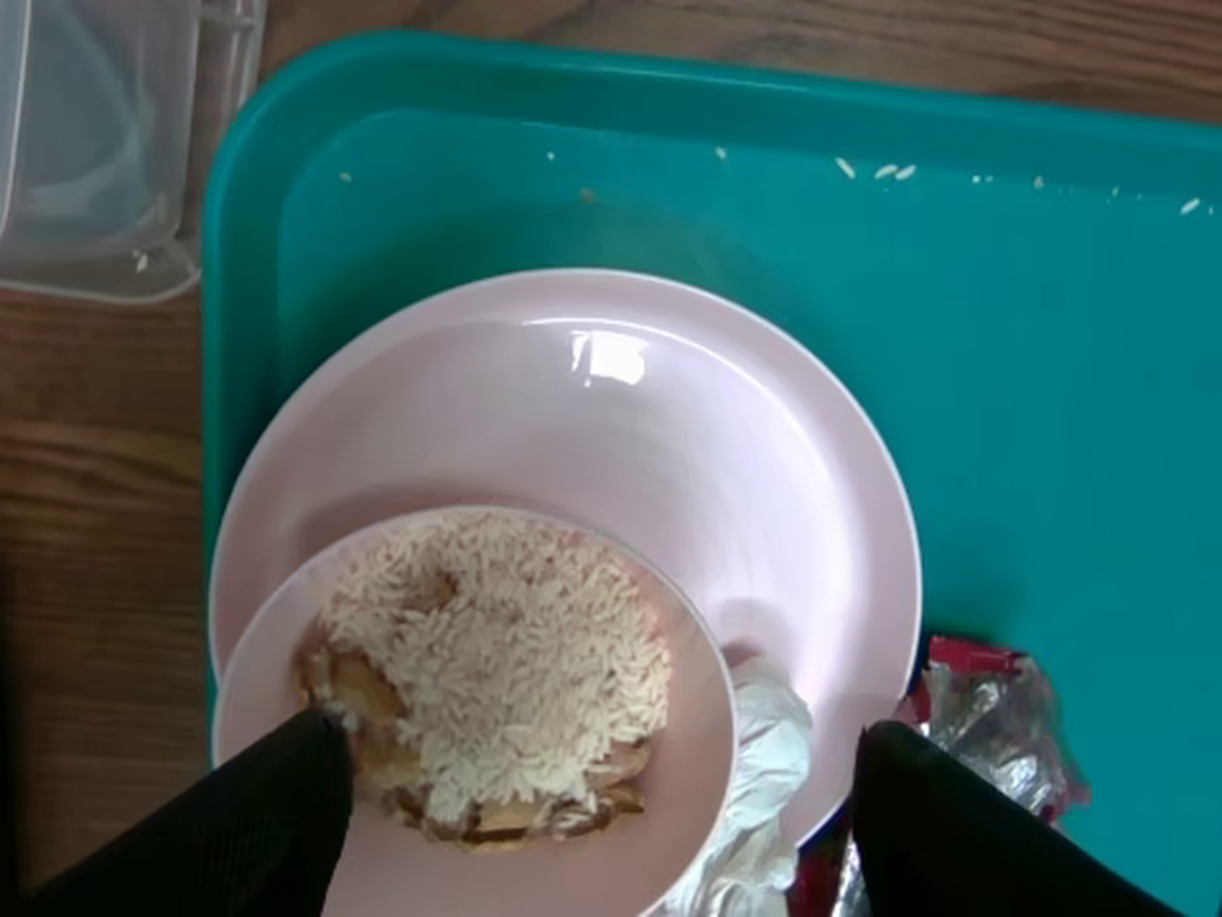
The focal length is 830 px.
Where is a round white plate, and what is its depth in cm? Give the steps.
Location: (589, 396)
Edges: (272, 425), (917, 614)
Apparent span = √((917 − 272)² + (614 − 425)²) = 672 px
Real span ≈ 17.5 cm
Distance from the camera = focal length × real span ÷ apparent span = 830 × 17.5 ÷ 672 = 21.6 cm
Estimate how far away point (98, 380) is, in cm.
21.5
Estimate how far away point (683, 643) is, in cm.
21.7
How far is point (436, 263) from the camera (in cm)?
21.4
